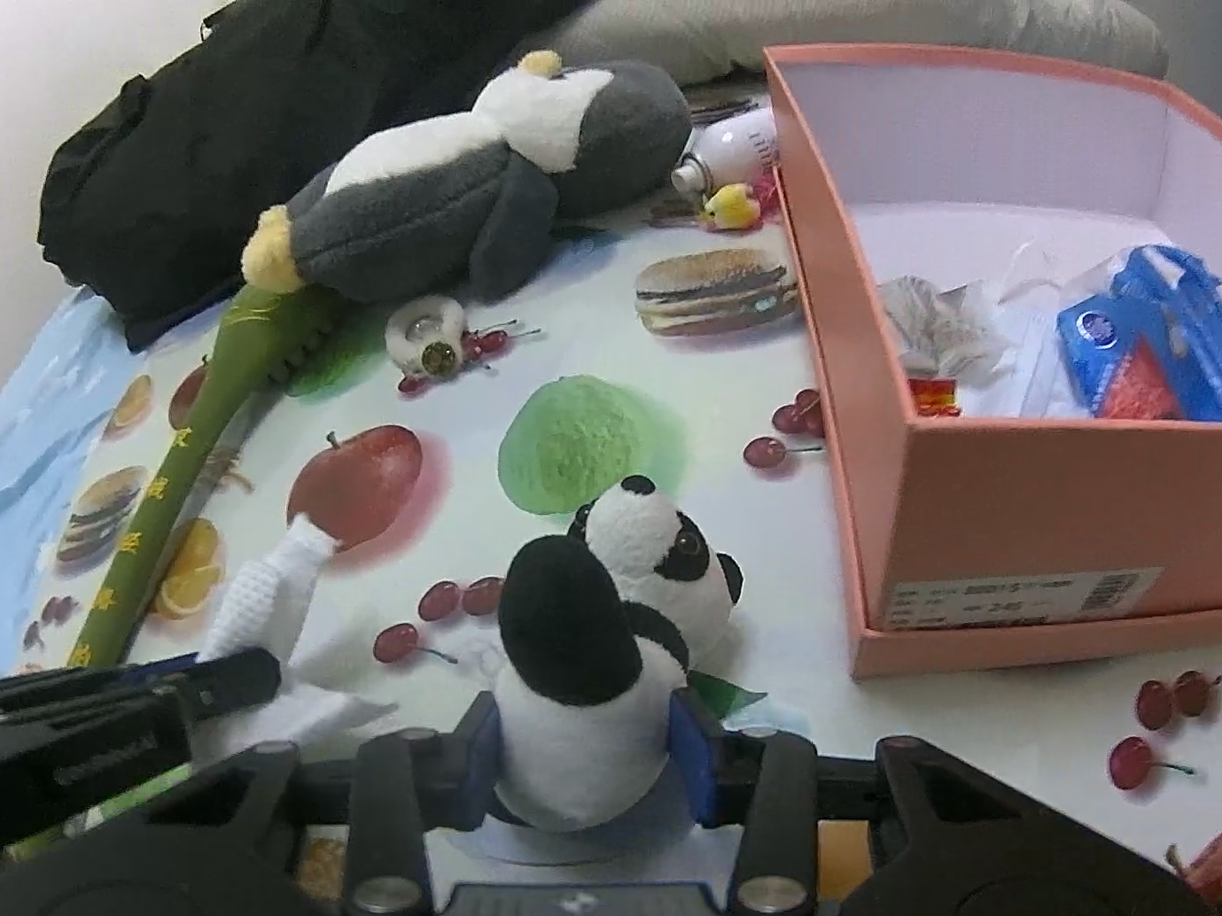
**Suppose the right arm holds the grey penguin plush at (435, 201) and the left arm holds the small panda plush at (587, 678), each across its width. Which arm has its fingers closer together, right arm or left arm?**
left arm

**From which side should air be blown at the pink box at (922, 161) to move it away from the photo's middle, left or right?**
left

**Moving the pink box at (922, 161) away from the photo's centre by pushing: which side is the pusher on, right or left?**
left

